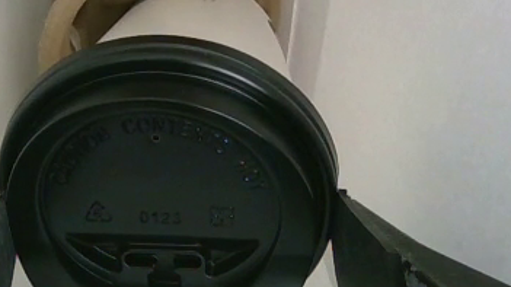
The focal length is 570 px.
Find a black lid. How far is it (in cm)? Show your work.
Position in the image: (169, 166)
Edge pixels: (3, 193), (332, 193)
Apparent size = 332 − 3 = 329 px
Actual size ≈ 7.9 cm
Depth = focal length × actual size ÷ apparent size = 570 × 7.9 ÷ 329 = 13.7 cm
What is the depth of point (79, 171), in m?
0.134
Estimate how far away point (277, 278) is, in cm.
14.3
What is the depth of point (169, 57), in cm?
12.7
